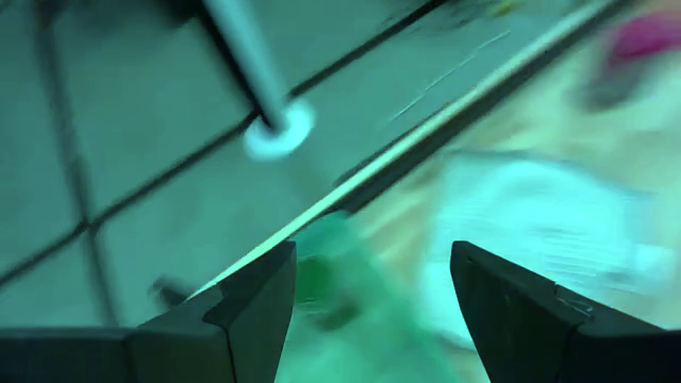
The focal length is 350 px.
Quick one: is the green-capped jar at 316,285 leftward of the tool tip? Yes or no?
Yes

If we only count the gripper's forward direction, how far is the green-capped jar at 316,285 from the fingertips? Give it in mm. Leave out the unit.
126

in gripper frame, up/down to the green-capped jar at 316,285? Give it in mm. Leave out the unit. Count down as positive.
+99

